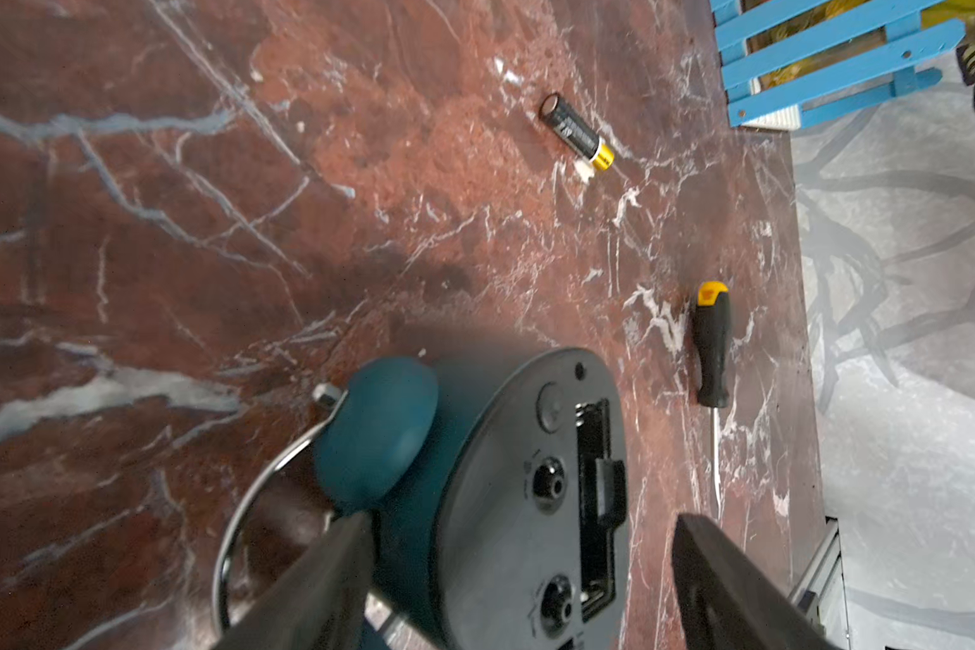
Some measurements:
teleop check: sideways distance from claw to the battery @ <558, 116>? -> 0.7 in to the right.
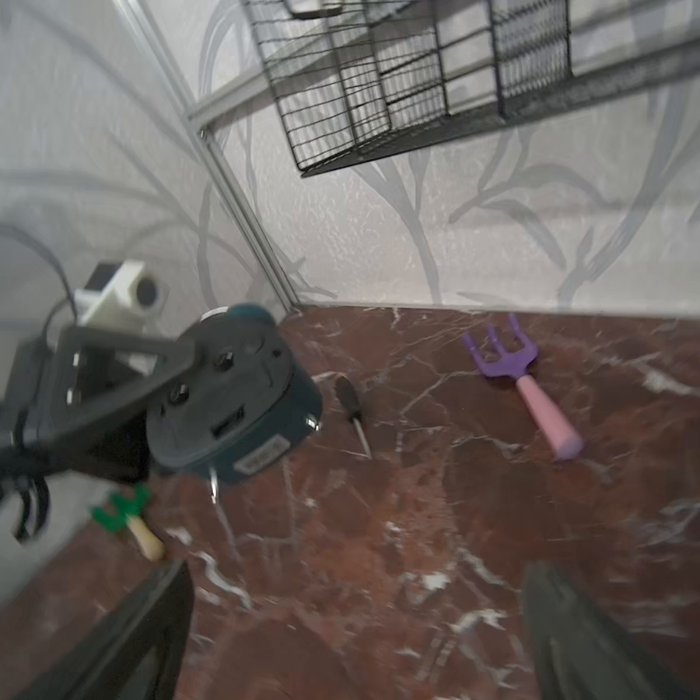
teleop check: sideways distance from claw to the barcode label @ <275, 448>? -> 1.8 in to the left.
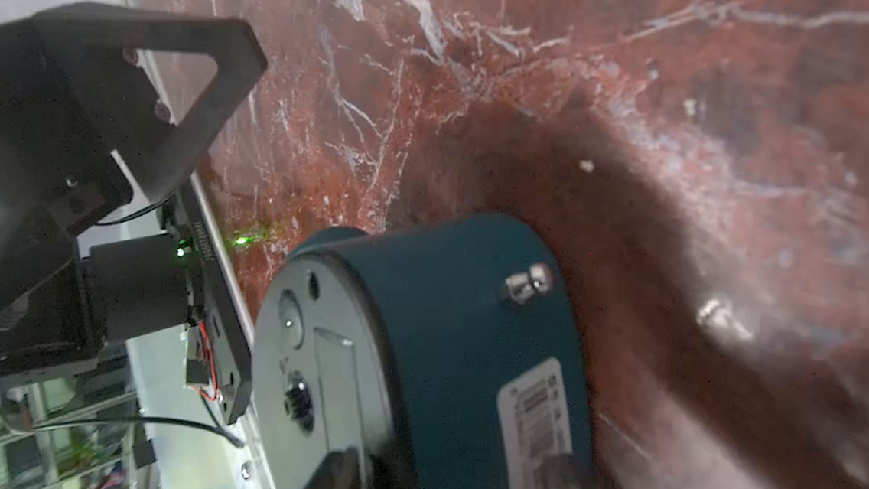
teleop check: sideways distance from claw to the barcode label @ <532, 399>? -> 0.7 in to the right.
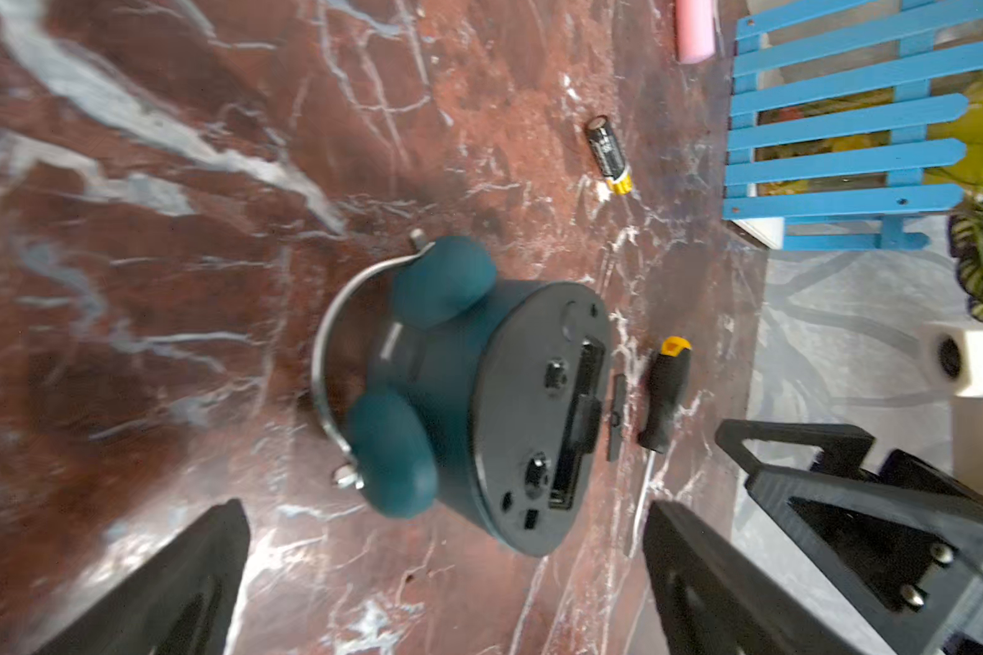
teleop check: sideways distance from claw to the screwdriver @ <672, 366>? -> 7.1 in to the right.
